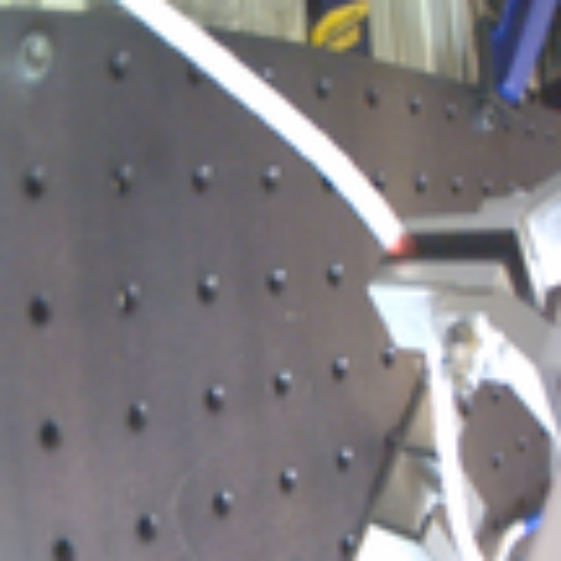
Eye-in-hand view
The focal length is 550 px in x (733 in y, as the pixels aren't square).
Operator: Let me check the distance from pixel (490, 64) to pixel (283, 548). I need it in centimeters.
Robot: 18.8 cm
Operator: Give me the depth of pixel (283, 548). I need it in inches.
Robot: 6.8 in
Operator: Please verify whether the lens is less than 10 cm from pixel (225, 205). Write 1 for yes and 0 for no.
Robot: 0
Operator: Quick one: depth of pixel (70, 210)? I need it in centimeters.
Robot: 13.7 cm
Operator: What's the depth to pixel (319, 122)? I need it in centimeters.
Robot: 18.6 cm
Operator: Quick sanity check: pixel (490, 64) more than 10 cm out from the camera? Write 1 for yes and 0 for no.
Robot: 1
